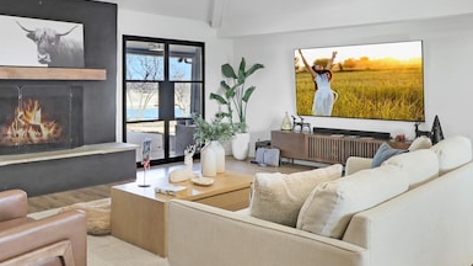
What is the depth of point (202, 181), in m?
4.160
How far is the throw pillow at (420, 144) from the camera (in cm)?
376.4
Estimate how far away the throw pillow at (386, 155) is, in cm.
369.2
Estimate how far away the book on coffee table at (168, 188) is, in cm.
386.4
